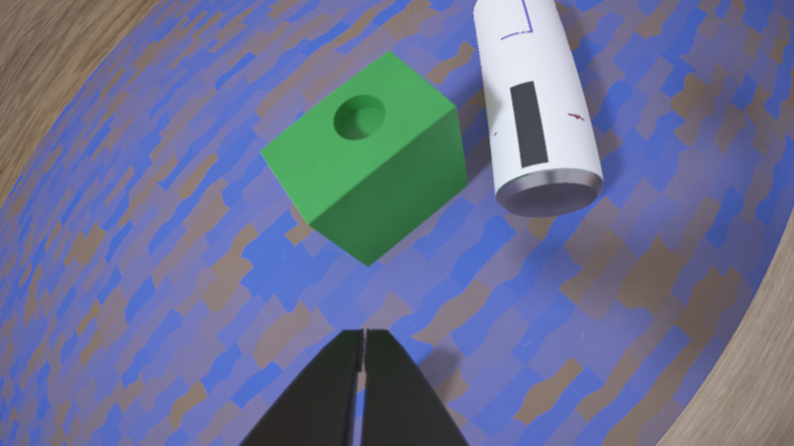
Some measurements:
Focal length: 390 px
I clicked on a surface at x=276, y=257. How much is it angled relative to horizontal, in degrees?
0
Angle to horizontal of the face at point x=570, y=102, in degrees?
29
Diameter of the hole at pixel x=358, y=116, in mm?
22
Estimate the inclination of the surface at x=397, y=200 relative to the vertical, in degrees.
0
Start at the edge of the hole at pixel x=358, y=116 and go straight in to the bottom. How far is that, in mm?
10
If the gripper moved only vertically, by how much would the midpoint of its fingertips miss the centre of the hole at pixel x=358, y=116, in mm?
84
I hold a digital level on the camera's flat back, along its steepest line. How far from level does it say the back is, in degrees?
22
